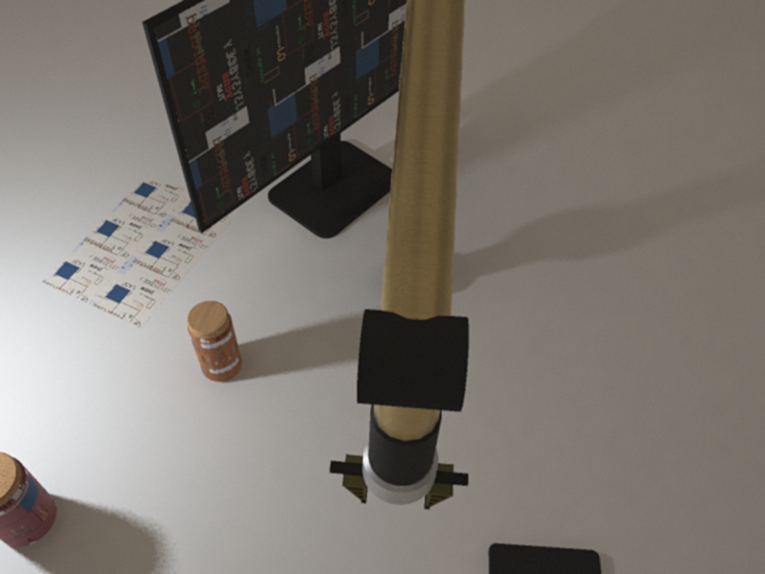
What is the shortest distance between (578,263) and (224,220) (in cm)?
64.9

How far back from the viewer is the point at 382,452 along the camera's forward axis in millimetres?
565

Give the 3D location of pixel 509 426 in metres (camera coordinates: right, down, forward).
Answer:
(0.193, 0.212, 1.120)

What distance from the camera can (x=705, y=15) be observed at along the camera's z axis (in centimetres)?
179.2

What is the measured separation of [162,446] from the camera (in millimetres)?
1090

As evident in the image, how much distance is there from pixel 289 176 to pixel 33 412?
0.614 meters

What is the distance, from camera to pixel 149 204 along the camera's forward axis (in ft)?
4.535

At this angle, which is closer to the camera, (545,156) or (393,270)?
(393,270)

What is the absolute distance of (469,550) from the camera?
1.006 m

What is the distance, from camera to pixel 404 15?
1.269 m

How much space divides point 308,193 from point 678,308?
2.279ft

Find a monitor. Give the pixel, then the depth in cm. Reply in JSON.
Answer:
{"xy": [277, 101], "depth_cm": 113.5}

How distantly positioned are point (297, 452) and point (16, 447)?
414 mm

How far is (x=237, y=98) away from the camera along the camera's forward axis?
1.061m

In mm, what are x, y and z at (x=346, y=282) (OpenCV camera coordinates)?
(-62, -7, 1280)

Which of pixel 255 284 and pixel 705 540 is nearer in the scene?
pixel 705 540

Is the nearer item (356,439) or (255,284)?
(356,439)

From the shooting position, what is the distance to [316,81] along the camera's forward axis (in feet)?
3.873
